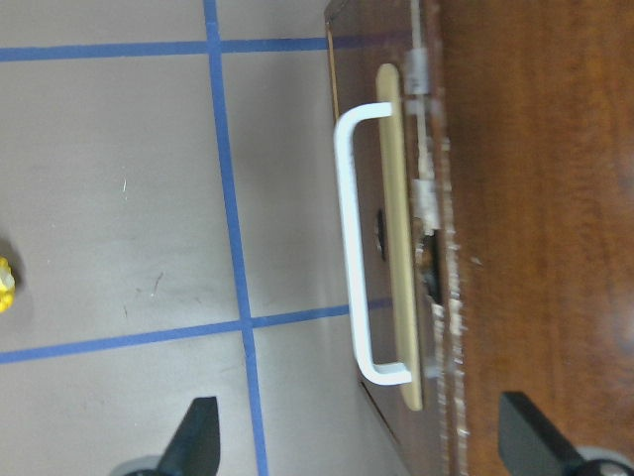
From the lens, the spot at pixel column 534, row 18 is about 21 centimeters away.
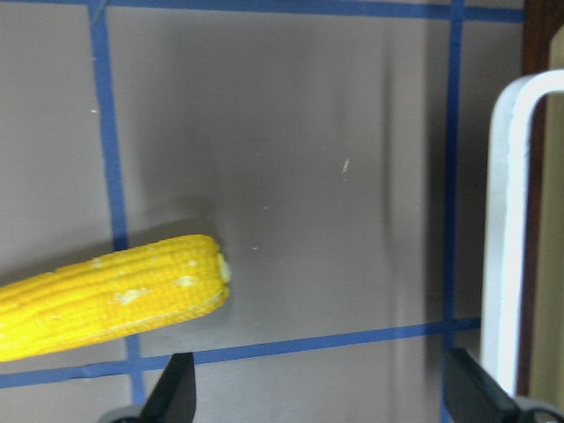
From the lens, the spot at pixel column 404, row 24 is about 29 centimeters away.
